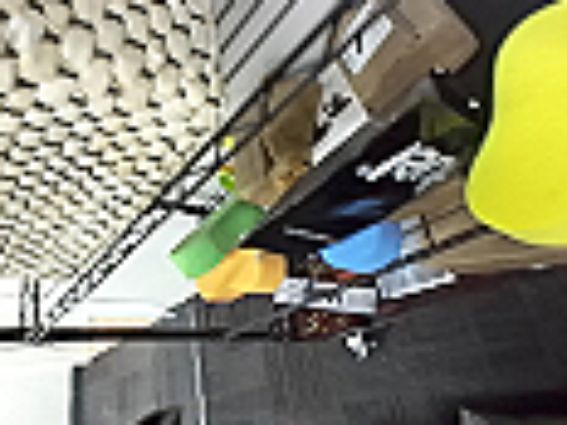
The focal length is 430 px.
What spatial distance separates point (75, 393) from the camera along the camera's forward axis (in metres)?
3.120

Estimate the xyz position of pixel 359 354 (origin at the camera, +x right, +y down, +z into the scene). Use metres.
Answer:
(0.232, 0.439, 1.332)

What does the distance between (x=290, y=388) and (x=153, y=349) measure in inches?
44.59

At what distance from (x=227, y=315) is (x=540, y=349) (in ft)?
4.128

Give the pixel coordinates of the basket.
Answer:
(70, 114)

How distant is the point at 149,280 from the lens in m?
1.572

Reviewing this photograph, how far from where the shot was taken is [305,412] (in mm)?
1501

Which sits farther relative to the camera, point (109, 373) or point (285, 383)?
point (109, 373)

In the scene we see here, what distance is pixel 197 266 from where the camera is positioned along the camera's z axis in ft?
2.759

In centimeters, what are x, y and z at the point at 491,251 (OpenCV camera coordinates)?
(36.7, 7.0, 79.0)

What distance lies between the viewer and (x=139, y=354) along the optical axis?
254.3 cm

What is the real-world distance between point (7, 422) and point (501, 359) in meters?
3.213

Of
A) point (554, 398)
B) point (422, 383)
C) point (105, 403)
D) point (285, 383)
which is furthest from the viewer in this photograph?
point (105, 403)

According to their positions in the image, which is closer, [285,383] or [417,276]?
[417,276]

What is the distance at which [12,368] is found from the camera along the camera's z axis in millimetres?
2879

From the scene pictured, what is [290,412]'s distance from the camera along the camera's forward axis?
155.3 cm

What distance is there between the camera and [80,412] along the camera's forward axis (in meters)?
3.115

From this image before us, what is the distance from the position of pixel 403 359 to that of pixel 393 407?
147mm
